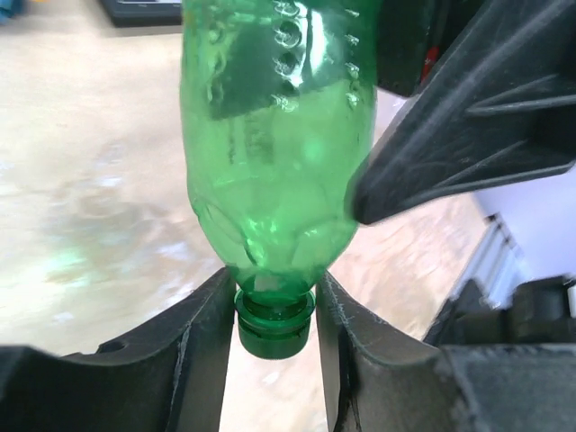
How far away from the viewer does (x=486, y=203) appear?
66.0 cm

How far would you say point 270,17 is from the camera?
8.3 cm

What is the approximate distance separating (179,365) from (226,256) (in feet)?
0.132

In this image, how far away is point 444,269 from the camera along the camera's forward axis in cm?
49.8

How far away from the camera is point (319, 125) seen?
3.61 inches

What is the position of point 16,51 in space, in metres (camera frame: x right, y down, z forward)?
(-0.201, -0.121, 0.252)

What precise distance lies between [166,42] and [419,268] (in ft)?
1.294

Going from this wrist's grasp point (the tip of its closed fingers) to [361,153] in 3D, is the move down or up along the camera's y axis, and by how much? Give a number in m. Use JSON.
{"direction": "up", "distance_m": 0.043}

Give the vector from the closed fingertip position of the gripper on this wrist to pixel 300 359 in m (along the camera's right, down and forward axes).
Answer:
(0.014, 0.100, 0.162)

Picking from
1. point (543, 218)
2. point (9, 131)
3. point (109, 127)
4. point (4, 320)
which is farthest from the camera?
point (543, 218)

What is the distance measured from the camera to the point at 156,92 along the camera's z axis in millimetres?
310

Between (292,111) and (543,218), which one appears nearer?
(292,111)

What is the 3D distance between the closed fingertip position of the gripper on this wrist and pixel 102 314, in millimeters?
150

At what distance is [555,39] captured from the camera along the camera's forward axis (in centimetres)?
8.8

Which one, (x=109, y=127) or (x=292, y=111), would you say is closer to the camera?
(x=292, y=111)

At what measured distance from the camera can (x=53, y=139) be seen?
24.7 cm

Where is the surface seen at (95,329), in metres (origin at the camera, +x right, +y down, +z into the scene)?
(-0.129, 0.072, 0.226)

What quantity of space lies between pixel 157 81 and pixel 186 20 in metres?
0.250

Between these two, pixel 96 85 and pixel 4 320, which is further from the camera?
pixel 96 85

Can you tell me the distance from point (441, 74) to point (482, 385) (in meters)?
0.072

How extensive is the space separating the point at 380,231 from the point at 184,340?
382 millimetres

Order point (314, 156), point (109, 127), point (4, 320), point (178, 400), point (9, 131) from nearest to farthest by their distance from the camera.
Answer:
point (178, 400)
point (314, 156)
point (4, 320)
point (9, 131)
point (109, 127)

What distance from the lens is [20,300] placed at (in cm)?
20.8

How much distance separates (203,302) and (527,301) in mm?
400

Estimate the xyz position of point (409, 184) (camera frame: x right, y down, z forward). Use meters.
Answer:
(0.029, -0.009, 0.088)

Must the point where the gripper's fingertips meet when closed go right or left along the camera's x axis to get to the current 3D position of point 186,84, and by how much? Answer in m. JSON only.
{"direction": "left", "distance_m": 0.021}

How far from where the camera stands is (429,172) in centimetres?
9.1
